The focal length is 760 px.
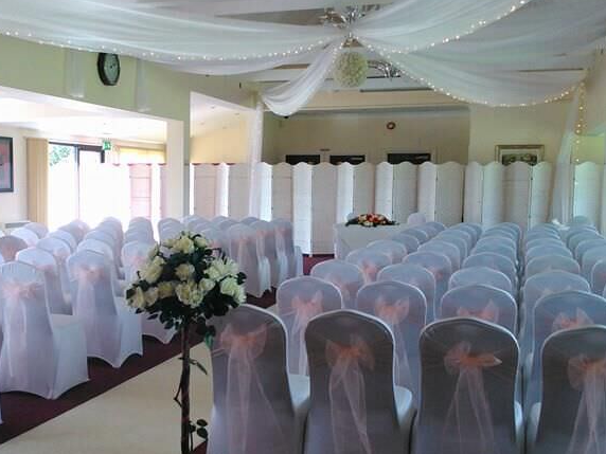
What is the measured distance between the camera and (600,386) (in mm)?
3265

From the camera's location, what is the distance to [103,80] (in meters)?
11.4

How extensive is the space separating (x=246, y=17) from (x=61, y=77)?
2.70 m

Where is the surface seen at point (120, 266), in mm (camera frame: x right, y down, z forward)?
(-2269, 487, 9291)

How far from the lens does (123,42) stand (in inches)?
215

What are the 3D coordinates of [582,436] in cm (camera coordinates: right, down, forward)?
(117, 88, 333)

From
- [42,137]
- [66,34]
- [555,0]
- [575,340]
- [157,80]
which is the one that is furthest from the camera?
[42,137]

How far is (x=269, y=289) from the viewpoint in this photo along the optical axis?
1095 centimetres

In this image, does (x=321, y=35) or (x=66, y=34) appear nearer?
(x=66, y=34)

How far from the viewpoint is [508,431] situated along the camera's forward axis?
3442mm

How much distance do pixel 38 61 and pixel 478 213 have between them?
890 centimetres

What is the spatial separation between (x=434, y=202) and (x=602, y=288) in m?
9.32

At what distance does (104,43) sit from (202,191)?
10747 mm

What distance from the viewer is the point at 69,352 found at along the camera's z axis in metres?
5.66

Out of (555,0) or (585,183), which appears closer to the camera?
(555,0)

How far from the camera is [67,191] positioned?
1769 centimetres

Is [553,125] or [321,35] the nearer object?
[321,35]

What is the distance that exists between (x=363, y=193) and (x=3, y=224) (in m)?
7.29

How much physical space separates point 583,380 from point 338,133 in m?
17.2

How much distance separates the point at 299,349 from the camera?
5.22 m

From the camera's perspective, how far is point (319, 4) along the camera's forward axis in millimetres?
7980

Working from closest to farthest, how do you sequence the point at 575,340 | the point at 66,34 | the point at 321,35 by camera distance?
1. the point at 575,340
2. the point at 66,34
3. the point at 321,35

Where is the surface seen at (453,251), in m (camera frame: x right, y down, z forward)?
(1.39, 0.23, 7.27)
